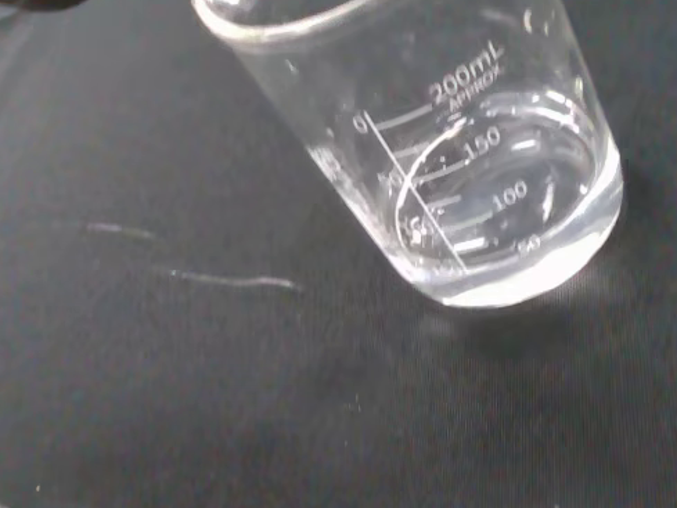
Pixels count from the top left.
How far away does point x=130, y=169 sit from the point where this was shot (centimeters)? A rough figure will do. 35 cm
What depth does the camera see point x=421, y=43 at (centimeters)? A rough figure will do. 17 cm
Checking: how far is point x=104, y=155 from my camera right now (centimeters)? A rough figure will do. 37 cm
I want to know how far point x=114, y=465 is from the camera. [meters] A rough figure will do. 0.25 m
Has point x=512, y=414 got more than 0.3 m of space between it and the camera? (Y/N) N
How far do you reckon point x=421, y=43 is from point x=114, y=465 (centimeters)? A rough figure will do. 16 cm
